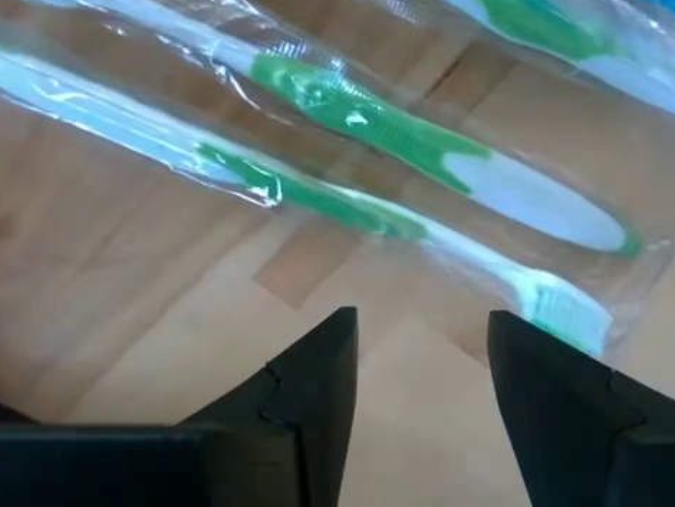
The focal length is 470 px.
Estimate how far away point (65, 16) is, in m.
0.10
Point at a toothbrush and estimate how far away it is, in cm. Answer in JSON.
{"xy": [513, 190], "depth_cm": 13.1}
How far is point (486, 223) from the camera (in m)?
0.14
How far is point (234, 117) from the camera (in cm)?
11.4
